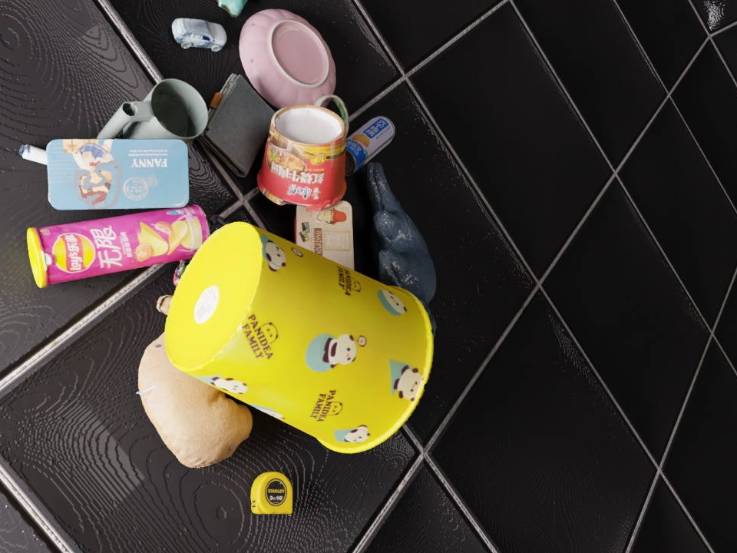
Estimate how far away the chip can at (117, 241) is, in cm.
86.8
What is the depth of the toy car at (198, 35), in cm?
107.5
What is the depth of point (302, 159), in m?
0.990
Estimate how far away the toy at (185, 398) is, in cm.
89.5
